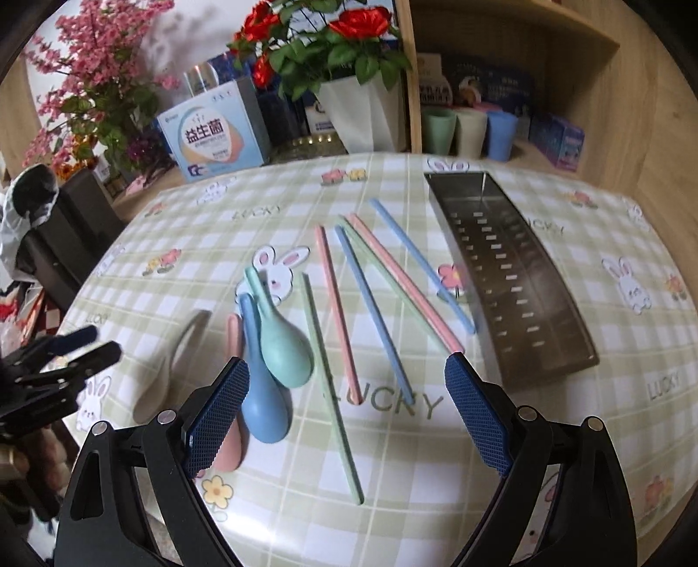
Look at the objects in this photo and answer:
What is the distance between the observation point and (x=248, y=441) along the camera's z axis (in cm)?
18.4

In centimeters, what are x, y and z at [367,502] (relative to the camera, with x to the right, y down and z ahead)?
(1.6, 14.8, 14.5)

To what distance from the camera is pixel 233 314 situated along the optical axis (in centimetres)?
27.1

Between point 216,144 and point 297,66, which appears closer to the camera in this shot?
point 297,66

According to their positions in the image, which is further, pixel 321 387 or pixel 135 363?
pixel 135 363

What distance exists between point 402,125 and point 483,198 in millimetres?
240

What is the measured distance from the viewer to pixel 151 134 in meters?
0.684

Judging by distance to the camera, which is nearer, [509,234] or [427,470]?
[427,470]

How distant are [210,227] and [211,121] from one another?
1.079ft

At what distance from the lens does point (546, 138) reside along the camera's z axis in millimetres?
445

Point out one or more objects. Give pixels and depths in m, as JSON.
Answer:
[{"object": "coloured chopsticks", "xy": [371, 305], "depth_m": 0.249}, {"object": "pink spoon", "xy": [231, 441], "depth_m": 0.174}, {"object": "metal tray", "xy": [524, 279], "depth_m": 0.239}, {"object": "checked tablecloth", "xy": [436, 458], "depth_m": 0.158}]

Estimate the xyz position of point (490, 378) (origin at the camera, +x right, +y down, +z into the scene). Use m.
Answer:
(0.114, 0.069, 0.180)

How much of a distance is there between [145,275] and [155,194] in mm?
538

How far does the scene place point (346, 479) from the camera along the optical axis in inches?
6.23

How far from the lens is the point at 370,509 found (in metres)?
0.141

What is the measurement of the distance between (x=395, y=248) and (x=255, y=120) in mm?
500

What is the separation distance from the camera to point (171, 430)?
60 mm

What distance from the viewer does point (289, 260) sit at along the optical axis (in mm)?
310
